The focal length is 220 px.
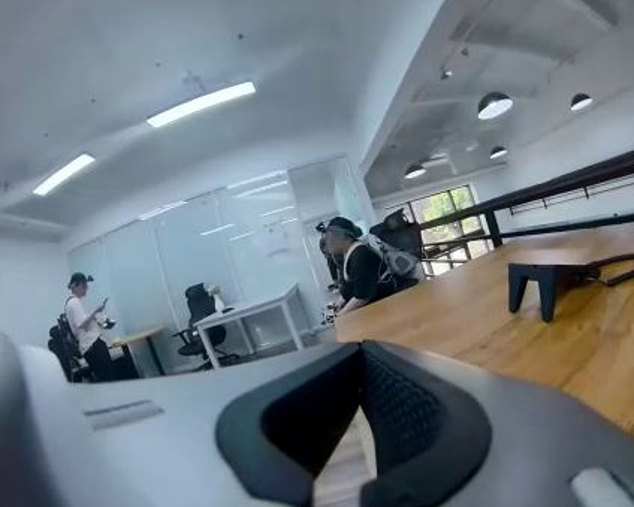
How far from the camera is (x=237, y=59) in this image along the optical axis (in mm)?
2255

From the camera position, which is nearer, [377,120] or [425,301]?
[425,301]

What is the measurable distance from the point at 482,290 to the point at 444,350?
284mm

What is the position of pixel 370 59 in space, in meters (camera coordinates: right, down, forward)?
(0.477, -2.057, 1.851)

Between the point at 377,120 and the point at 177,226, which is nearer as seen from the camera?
the point at 377,120

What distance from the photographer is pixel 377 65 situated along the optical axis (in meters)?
1.77

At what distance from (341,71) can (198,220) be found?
10.267ft

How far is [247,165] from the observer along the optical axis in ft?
11.01

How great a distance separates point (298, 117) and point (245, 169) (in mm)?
1170

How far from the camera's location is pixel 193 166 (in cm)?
336.3

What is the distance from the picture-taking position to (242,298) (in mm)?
3370

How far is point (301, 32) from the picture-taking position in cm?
201.2

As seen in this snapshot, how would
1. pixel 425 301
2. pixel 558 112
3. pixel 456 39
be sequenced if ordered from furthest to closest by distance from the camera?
1. pixel 558 112
2. pixel 456 39
3. pixel 425 301

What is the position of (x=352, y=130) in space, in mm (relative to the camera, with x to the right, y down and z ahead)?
(511, -1964, 3278)

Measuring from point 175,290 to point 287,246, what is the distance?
1923mm

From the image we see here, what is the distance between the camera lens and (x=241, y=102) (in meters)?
2.98

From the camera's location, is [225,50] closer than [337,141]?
Yes

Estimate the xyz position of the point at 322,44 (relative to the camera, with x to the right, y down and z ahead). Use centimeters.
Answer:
(-5.7, -264.5, 221.9)

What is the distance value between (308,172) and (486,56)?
11.990 feet

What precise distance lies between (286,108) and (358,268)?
9.910ft

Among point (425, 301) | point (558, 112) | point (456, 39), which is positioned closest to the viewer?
point (425, 301)

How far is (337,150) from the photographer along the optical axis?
10.810 feet

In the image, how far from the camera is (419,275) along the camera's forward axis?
1489 mm
